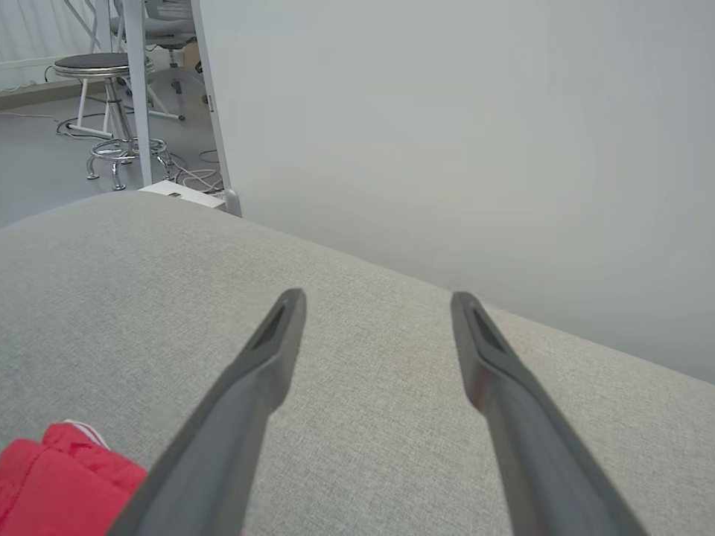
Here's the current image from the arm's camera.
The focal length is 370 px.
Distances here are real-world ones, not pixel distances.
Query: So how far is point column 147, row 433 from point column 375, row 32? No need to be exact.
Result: 57 cm.
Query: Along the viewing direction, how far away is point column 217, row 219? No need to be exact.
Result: 57 cm.
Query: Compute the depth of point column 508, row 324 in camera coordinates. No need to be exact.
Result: 41 cm.
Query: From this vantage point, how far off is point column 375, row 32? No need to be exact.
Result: 53 cm.
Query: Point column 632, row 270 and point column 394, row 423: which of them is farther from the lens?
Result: Point column 632, row 270.
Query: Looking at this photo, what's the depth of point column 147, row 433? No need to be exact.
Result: 27 cm.
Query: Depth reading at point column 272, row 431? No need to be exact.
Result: 28 cm.
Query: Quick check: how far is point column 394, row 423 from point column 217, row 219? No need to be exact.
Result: 42 cm.
